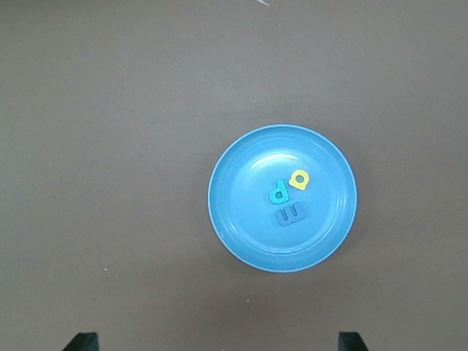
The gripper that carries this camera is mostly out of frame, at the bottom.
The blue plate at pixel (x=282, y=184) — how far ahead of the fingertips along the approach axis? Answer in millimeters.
390 millimeters
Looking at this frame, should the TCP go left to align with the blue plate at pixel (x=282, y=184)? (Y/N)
N
